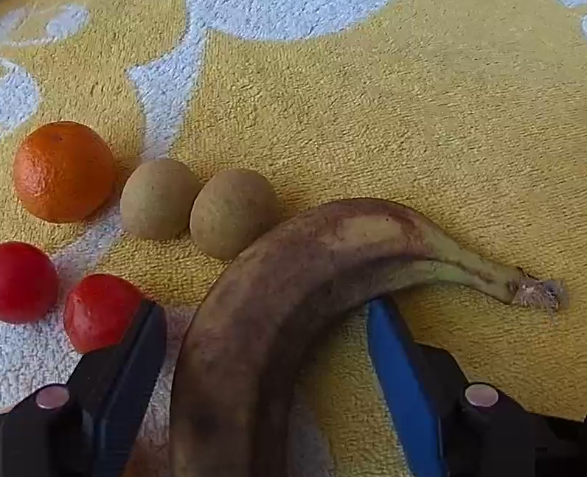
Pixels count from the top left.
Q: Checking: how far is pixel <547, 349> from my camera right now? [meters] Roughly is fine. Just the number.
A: 0.11
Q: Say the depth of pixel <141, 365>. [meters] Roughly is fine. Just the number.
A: 0.10
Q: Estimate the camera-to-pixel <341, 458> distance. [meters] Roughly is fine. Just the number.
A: 0.11
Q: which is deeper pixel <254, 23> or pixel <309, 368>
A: pixel <254, 23>
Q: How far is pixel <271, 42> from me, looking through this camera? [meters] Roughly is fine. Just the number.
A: 0.20
